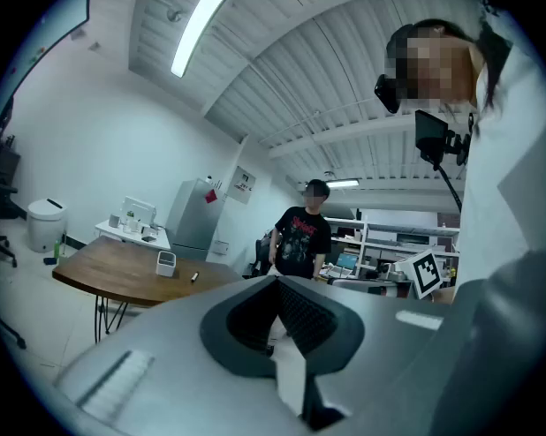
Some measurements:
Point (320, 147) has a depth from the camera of 2276 mm.
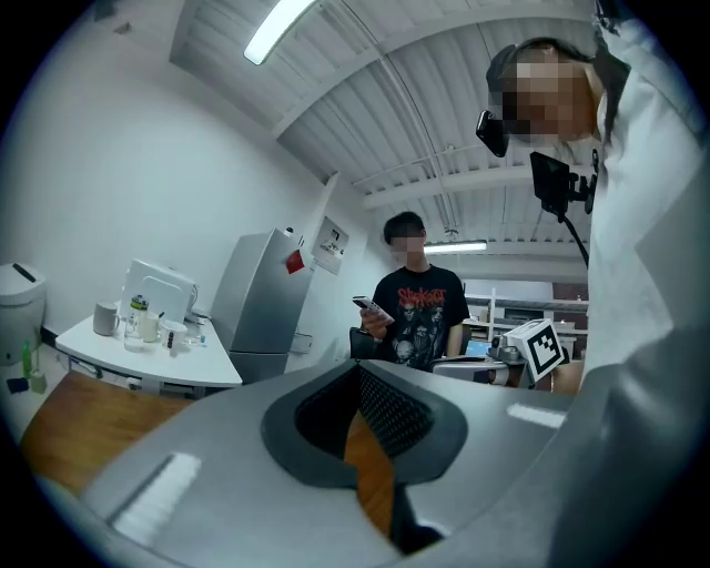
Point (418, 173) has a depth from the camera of 1833 mm.
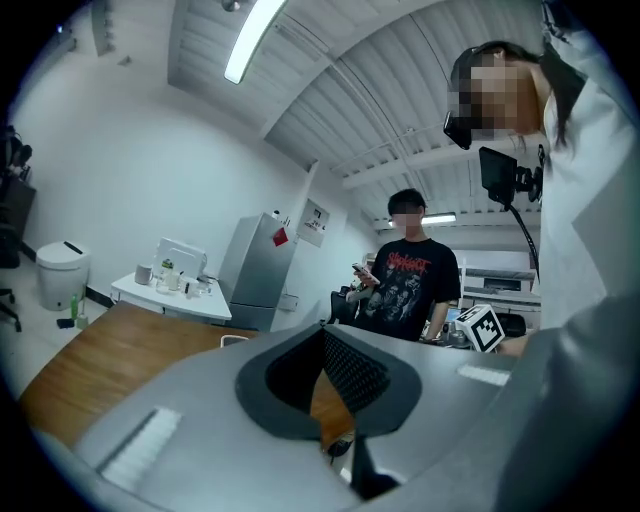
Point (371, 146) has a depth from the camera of 1768 mm.
